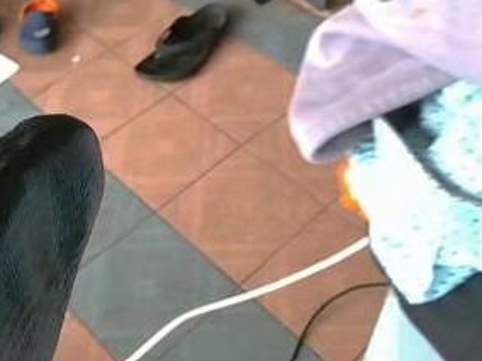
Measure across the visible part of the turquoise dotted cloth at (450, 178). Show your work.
Physical size ≈ 8.7 cm
Edges: (441, 90), (461, 282)
Apparent size = √((461 − 441)² + (282 − 90)²) = 193 px
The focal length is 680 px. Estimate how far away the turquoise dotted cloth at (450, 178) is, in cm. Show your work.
Depth = focal length × physical size ÷ apparent size = 680 × 8.7 ÷ 193 = 30.7 cm
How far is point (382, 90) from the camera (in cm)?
31.0
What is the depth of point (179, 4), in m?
1.325
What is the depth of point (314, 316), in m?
0.921
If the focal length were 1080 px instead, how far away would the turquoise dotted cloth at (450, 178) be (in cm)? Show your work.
Depth = focal length × physical size ÷ apparent size = 1080 × 8.7 ÷ 193 = 48.7 cm
